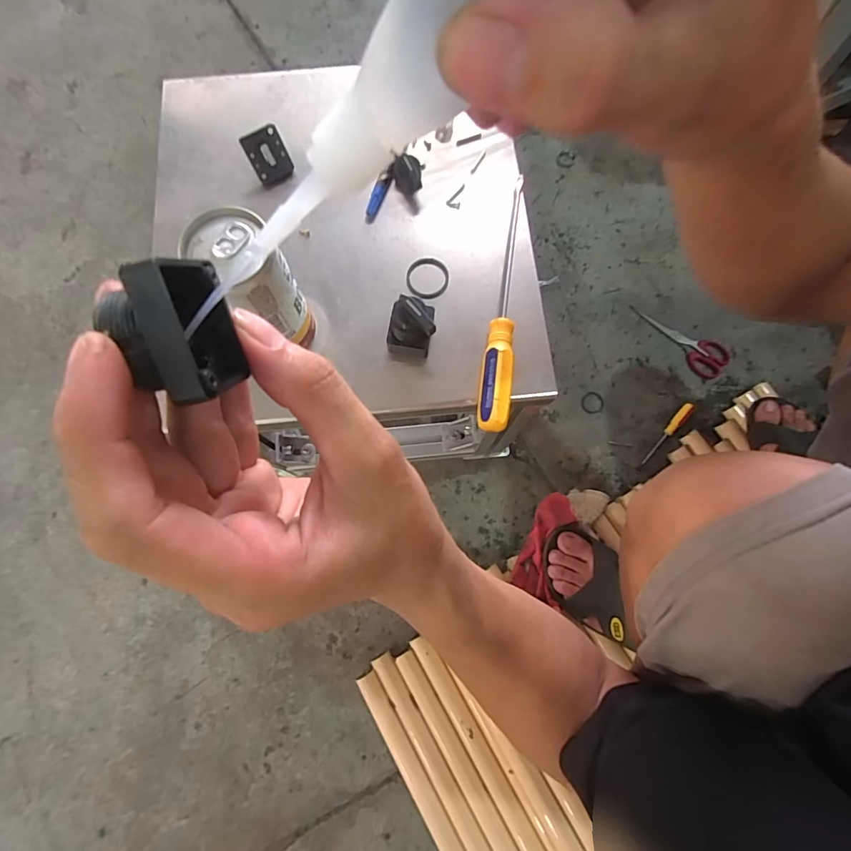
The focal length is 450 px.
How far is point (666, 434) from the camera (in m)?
0.68
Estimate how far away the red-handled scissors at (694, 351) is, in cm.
73.0
